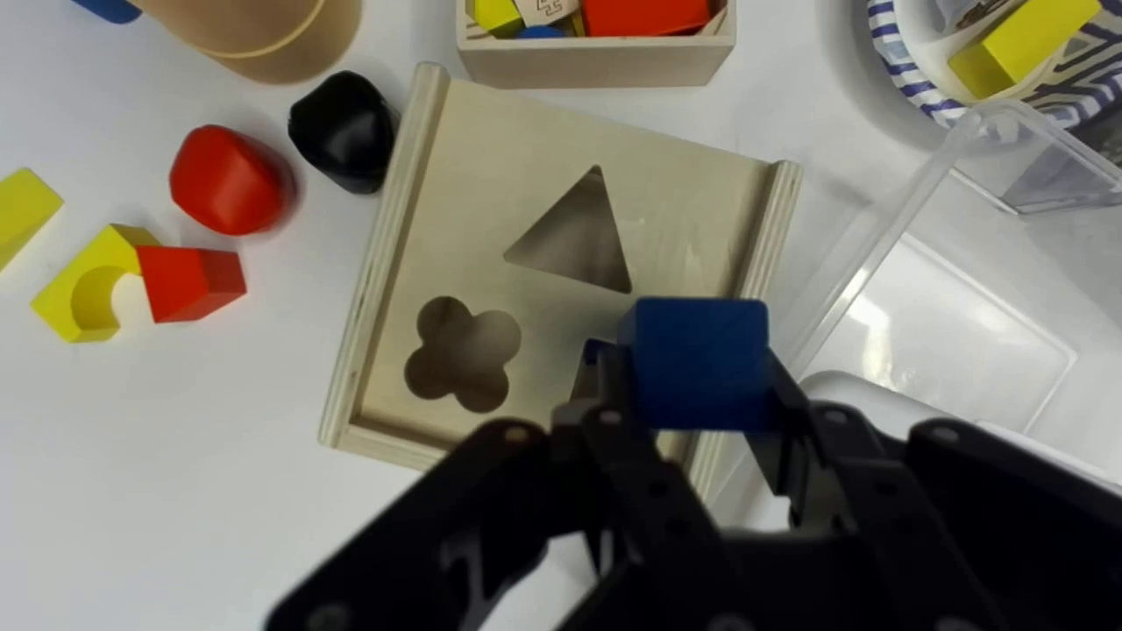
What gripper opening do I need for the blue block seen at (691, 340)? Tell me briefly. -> Best guess: 3.2 cm.
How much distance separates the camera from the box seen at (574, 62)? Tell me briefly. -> 32.2 cm, roughly.
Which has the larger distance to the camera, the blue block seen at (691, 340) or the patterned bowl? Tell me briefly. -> Farther: the patterned bowl
